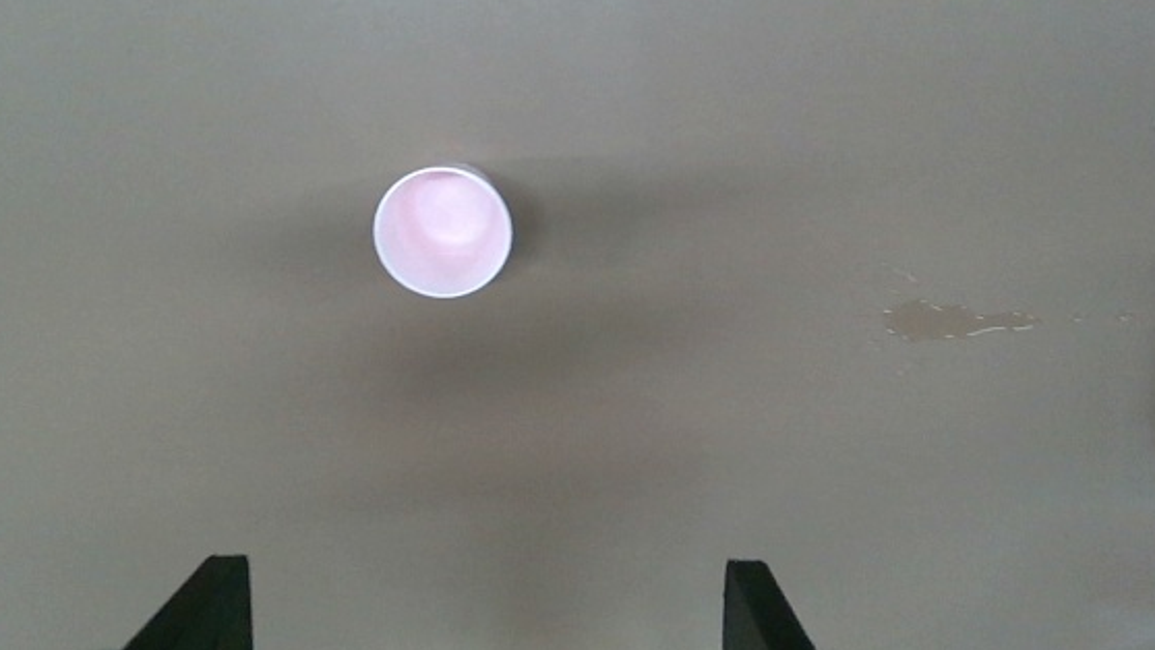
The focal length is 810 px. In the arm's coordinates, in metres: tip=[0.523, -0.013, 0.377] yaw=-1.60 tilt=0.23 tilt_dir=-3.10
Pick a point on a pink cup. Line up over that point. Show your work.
Pink cup: at (441, 218)
Spot straight below the gripper: (515, 185)
Offset right in the picture ≈ -0.048 m
Offset up in the picture ≈ -0.018 m
Picture right, in the arm's axes = (cos(yaw), sin(yaw)) = (cos(-1.60), sin(-1.60)) = (-0.029, -1.000)
Picture up, in the arm's axes = (-sin(yaw), cos(yaw)) = (1.000, -0.029)
Move = offset right × picture right + offset up × picture up = -0.048 × (-0.029, -1.000) + (-0.018) × (1.000, -0.029) = (-0.017, 0.049) m
New position = tip + move = (0.523, -0.013) + (-0.017, 0.049) = (0.506, 0.036) m
Length of the move = √((-0.017)² + 0.049²) = 0.052 m
Already lined up (within 0.02 m)? 0.052 ≥ 0.02, so no
